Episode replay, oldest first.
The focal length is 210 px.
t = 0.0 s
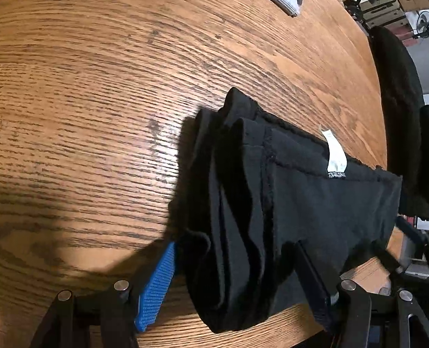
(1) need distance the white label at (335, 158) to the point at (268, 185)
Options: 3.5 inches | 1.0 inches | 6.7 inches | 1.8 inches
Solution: 3.5 inches
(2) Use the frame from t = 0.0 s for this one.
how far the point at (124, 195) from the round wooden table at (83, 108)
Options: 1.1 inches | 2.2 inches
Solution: 2.2 inches
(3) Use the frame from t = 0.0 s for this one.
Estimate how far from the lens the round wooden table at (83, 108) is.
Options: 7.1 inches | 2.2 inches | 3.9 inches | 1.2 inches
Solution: 3.9 inches
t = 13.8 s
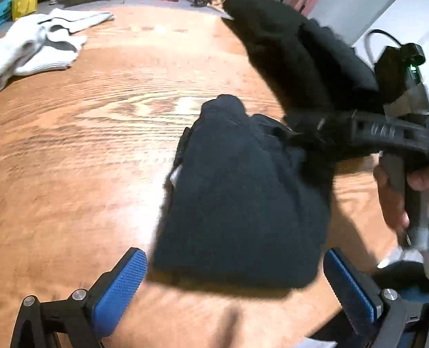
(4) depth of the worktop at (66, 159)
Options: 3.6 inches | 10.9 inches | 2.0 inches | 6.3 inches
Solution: 6.3 inches
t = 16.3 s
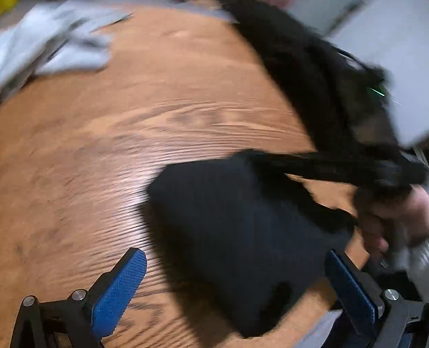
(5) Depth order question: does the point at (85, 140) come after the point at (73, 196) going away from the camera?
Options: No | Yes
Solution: Yes
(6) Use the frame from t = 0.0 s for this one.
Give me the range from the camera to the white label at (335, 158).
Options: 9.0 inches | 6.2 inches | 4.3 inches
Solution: 6.2 inches
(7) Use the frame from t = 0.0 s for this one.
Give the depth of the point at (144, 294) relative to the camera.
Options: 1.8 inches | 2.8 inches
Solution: 2.8 inches
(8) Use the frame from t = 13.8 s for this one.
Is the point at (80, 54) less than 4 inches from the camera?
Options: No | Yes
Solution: No
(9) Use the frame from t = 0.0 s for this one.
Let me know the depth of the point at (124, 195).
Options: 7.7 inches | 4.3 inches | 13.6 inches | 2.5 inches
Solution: 4.3 inches
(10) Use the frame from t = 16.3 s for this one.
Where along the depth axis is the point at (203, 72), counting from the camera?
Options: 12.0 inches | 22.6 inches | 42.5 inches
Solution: 12.0 inches
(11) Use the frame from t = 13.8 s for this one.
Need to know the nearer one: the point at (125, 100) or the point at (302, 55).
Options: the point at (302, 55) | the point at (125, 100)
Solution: the point at (125, 100)
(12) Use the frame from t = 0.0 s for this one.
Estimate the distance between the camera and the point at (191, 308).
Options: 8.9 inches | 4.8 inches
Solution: 4.8 inches
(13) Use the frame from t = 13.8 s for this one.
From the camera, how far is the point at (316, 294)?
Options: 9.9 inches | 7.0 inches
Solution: 7.0 inches
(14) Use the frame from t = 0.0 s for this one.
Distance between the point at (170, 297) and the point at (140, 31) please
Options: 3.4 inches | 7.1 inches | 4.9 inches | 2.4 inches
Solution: 7.1 inches
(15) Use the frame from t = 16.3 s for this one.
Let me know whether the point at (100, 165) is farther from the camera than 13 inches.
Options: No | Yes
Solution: No
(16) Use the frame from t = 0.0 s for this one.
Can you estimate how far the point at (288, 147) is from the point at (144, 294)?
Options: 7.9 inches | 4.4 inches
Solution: 4.4 inches
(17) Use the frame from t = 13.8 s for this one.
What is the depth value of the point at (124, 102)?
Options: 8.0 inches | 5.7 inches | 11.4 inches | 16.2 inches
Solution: 8.0 inches
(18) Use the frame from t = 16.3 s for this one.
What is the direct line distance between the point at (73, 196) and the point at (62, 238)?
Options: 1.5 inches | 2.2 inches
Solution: 1.5 inches
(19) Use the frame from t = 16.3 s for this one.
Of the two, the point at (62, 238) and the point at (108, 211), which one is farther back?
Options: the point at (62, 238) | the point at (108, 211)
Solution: the point at (108, 211)
